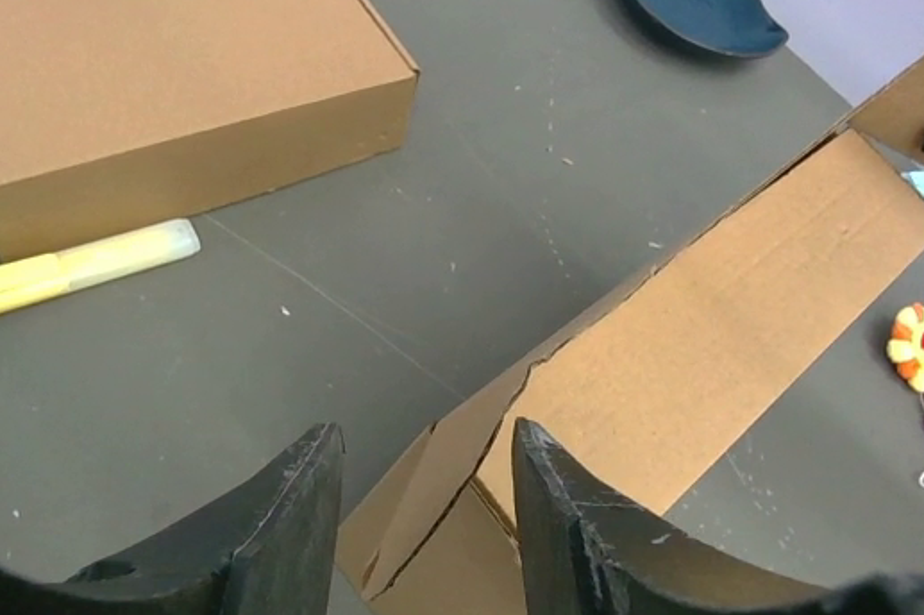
**Suppose a robot must pull the box at (118, 75), not push it, so it ends up further off-centre in the image. Which side of the box at (118, 75) should the gripper hold, right or left?**
left

**A puck slides from the box at (118, 75) horizontally toward the left border of the image. Will it go over the image's central vertical line?**
no

